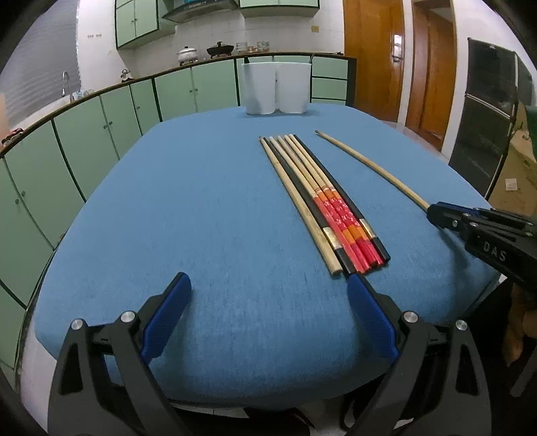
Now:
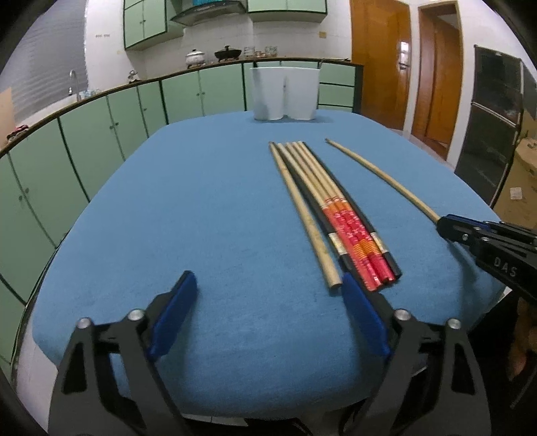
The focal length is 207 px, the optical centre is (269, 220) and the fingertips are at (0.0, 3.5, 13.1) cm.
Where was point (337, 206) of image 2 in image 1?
[326, 194]
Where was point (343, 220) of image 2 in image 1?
[332, 208]
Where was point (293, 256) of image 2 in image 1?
[289, 247]
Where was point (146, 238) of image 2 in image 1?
[141, 235]
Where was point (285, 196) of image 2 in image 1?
[278, 188]
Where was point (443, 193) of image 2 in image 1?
[433, 182]
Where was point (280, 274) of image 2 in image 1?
[276, 266]
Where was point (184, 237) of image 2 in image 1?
[178, 234]
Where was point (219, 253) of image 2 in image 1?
[213, 248]
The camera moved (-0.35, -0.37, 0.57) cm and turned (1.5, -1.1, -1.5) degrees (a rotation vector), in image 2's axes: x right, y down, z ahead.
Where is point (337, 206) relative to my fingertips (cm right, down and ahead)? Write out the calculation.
In image 1: (326, 194)
Lens distortion: small
Corrected for the turn = (326, 194) rotated by (-1.5, 1.1, 1.5) degrees = (331, 201)
Disparity in x = 331 - 337 = -6 px, too small to triangulate
Estimated depth: about 17.0 cm
Right of the camera = (x - centre x) * depth / focal length = (337 - 269) * 17.0 / 207 = 5.6 cm
Down from the camera = (y - centre y) * depth / focal length = (206 - 220) * 17.0 / 207 = -1.1 cm
From the fingertips = (right, down, depth) - fingertips = (5.6, -1.1, 17.0) - (0.0, 3.5, 13.1) = (5.6, -4.6, 3.9) cm
Would the fingertips close on that exact spot? no
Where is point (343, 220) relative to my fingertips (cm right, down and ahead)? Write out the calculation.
In image 1: (332, 208)
Lens distortion: small
Corrected for the turn = (332, 208) rotated by (-1.5, 1.1, 1.5) degrees = (337, 215)
Disparity in x = 337 - 343 = -6 px, too small to triangulate
Estimated depth: about 15.6 cm
Right of the camera: about 5.8 cm
Down from the camera: about 0.1 cm
From the fingertips = (right, down, depth) - fingertips = (5.8, 0.1, 15.6) - (0.0, 3.5, 13.1) = (5.8, -3.4, 2.5) cm
Would the fingertips close on that exact spot? no
